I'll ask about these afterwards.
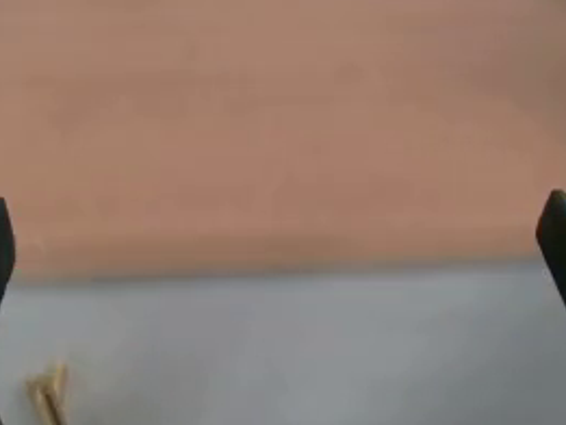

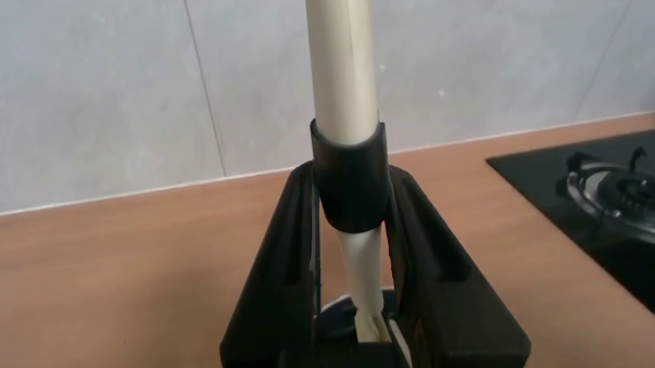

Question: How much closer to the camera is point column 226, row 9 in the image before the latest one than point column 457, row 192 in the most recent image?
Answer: 20.6 centimeters

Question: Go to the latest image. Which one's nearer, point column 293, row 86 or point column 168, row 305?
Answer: point column 168, row 305

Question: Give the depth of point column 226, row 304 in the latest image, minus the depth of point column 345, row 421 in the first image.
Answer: 8.2 centimeters

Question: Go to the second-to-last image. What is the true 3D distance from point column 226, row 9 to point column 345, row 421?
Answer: 22.9 centimeters

